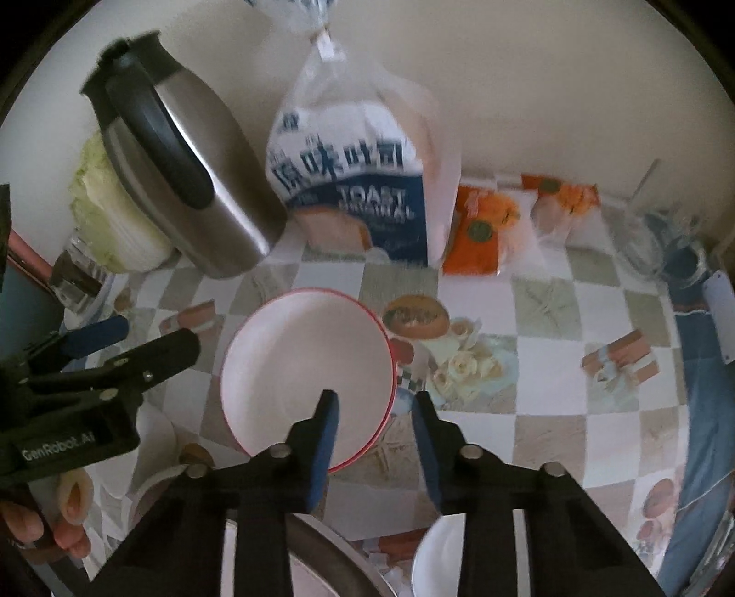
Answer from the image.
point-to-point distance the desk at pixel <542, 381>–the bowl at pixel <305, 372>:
18.3 cm
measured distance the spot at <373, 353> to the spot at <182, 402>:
21.2 cm
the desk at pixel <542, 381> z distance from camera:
18.8 cm
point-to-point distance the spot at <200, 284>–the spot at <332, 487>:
26.2 cm
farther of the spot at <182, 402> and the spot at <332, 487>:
the spot at <182, 402>
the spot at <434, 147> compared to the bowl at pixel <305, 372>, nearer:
the spot at <434, 147>
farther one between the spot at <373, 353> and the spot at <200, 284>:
the spot at <200, 284>
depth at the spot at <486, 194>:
21.7 cm
